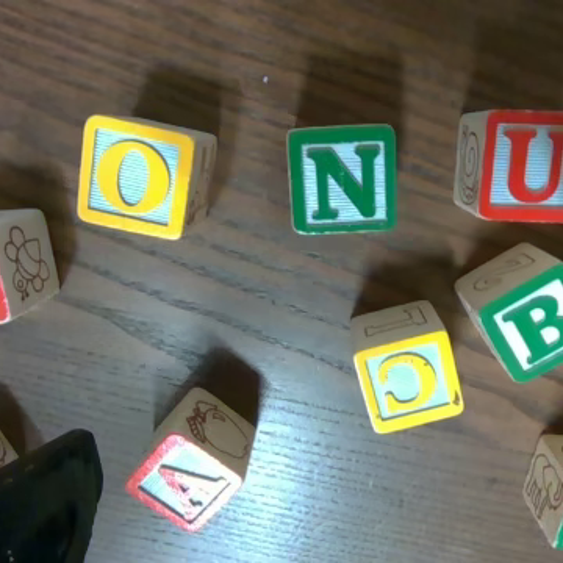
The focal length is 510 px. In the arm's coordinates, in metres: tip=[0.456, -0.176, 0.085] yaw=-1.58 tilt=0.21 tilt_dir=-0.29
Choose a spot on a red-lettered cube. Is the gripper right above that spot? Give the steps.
Red-lettered cube: at (523, 154)
Where the gripper would land: (324, 311)
Gap right in the image ~ 0.053 m
Gap up in the image ~ 0.056 m
Image right, in the arm's axes = (cos(yaw), sin(yaw)) = (cos(-1.58), sin(-1.58)) = (-0.009, -1.000)
Image up, in the arm's axes = (-sin(yaw), cos(yaw)) = (1.000, -0.009)
Move = gap right * image right + gap up * image up = 0.053 * (-0.009, -1.000) + 0.056 * (1.000, -0.009) = (0.056, -0.054) m
Target = tip + move = (0.456, -0.176) + (0.056, -0.054) = (0.512, -0.230) m
Length of the move = sqrt(0.056**2 + (-0.054)**2) = 0.078 m
Lined up (within 0.02 m)? 0.078 >= 0.02, so no
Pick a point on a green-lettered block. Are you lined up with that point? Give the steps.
Green-lettered block: at (343, 157)
Where the gripper would land: (324, 311)
Gap right in the image ~ 0.004 m
Gap up in the image ~ 0.055 m
Image right, in the arm's axes = (cos(yaw), sin(yaw)) = (cos(-1.58), sin(-1.58)) = (-0.009, -1.000)
Image up, in the arm's axes = (-sin(yaw), cos(yaw)) = (1.000, -0.009)
Move = gap right * image right + gap up * image up = 0.004 * (-0.009, -1.000) + 0.055 * (1.000, -0.009) = (0.055, -0.004) m
Target = tip + move = (0.456, -0.176) + (0.055, -0.004) = (0.511, -0.180) m
Length of the move = sqrt(0.055**2 + (-0.004)**2) = 0.055 m
Lined up (within 0.02 m)? 0.055 >= 0.02, so no
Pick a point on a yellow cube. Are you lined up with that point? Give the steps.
Yellow cube: at (147, 158)
Where the gripper would land: (324, 311)
Gap right in the image ~ -0.048 m
Gap up in the image ~ 0.054 m
Image right, in the arm's axes = (cos(yaw), sin(yaw)) = (cos(-1.58), sin(-1.58)) = (-0.009, -1.000)
Image up, in the arm's axes = (-sin(yaw), cos(yaw)) = (1.000, -0.009)
Move = gap right * image right + gap up * image up = -0.048 * (-0.009, -1.000) + 0.054 * (1.000, -0.009) = (0.054, 0.048) m
Target = tip + move = (0.456, -0.176) + (0.054, 0.048) = (0.510, -0.128) m
Length of the move = sqrt(0.054**2 + 0.048**2) = 0.072 m
Lined up (within 0.02 m)? 0.072 >= 0.02, so no
